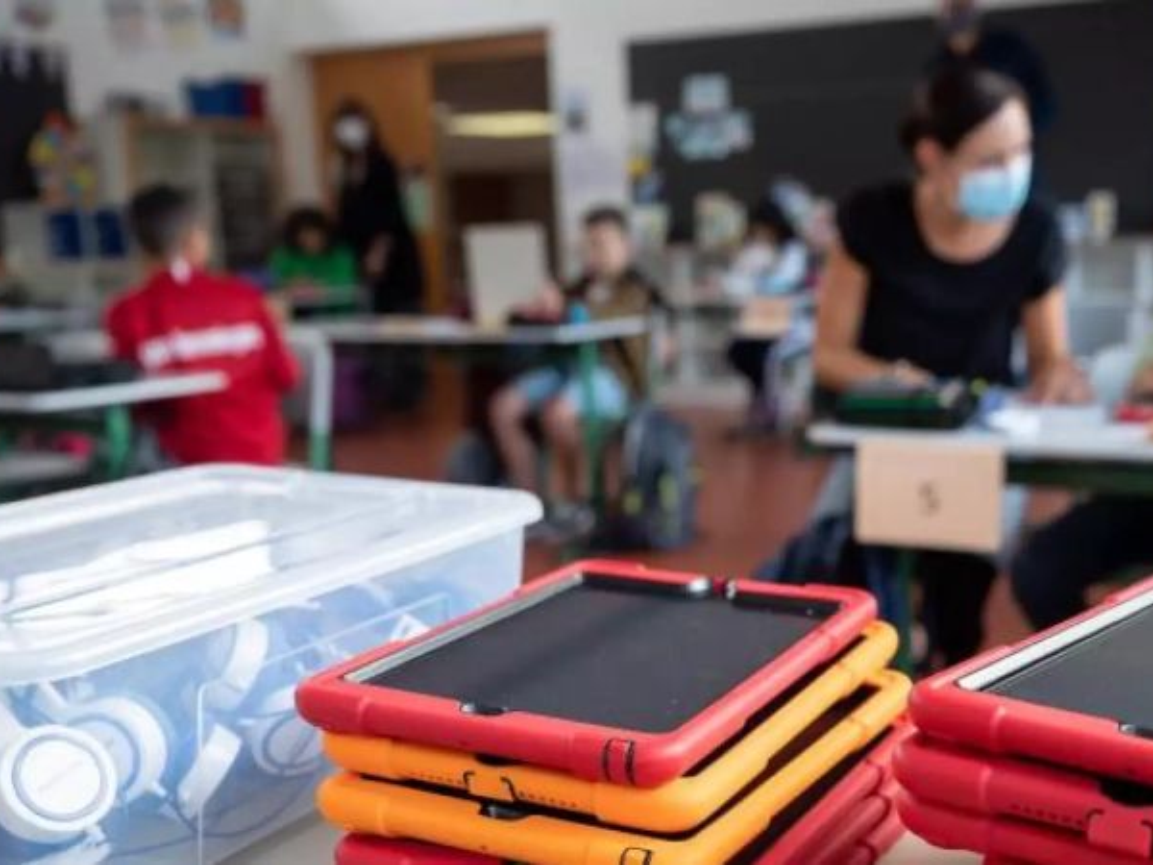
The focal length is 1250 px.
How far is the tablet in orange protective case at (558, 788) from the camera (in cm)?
57.1
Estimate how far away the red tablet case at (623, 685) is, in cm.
57.3
